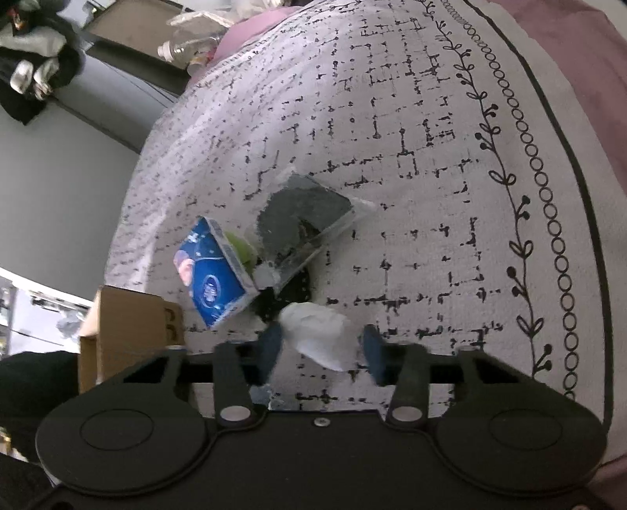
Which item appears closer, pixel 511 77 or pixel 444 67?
pixel 511 77

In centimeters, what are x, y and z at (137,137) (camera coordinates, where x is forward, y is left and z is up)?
(130.6, 103.7, 68.7)

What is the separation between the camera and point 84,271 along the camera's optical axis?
3.569 feet

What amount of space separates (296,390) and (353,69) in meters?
0.29

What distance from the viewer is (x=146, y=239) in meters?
0.41

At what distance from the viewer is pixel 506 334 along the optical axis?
130 millimetres

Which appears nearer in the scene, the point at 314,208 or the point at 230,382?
the point at 230,382

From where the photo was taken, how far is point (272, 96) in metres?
0.31

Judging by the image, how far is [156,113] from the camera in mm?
1174

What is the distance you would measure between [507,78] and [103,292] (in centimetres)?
39.7

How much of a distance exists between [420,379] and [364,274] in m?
0.12

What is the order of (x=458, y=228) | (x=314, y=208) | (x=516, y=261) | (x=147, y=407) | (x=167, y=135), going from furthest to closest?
(x=167, y=135) > (x=314, y=208) > (x=458, y=228) > (x=516, y=261) > (x=147, y=407)

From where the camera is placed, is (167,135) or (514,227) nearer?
(514,227)

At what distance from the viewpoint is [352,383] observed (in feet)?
0.54

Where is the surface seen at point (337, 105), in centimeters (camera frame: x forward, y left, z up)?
(24.1, -1.4, 14.0)

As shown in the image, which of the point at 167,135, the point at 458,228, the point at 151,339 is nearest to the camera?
the point at 458,228

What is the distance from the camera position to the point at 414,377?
0.236 ft

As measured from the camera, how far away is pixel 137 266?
0.40 m

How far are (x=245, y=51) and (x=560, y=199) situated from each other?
21.77 inches

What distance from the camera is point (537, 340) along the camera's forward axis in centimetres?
11.9

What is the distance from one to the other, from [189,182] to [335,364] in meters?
0.34

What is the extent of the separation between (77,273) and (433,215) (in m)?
1.54

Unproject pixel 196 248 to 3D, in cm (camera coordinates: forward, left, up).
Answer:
(20.1, 9.1, 0.8)
